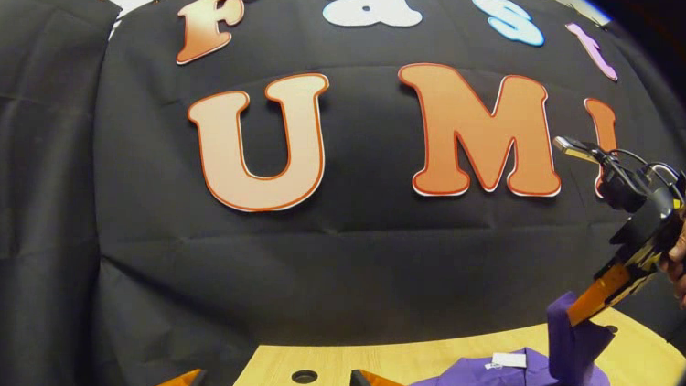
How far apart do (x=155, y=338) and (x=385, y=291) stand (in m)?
0.486

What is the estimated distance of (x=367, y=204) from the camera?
0.478m

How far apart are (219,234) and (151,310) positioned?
25.4 cm

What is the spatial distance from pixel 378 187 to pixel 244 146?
23.4 cm

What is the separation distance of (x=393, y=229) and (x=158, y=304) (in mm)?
491

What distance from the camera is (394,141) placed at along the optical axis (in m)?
0.479

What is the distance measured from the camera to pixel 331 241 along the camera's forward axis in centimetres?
47.6

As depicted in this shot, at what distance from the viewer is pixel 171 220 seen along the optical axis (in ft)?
1.544

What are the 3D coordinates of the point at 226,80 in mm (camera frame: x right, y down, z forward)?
(-192, -240, 466)

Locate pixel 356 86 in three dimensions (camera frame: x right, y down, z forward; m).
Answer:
(0.030, -0.203, 0.464)

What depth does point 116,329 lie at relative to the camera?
1.354 ft

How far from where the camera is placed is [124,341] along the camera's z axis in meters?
0.411

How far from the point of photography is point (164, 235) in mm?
470

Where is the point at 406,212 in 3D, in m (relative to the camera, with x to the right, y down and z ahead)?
(0.105, 0.033, 0.476)

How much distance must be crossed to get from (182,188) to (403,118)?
1.346 feet

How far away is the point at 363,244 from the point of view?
0.476 meters

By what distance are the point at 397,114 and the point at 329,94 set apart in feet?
0.376

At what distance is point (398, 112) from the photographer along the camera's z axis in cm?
47.1
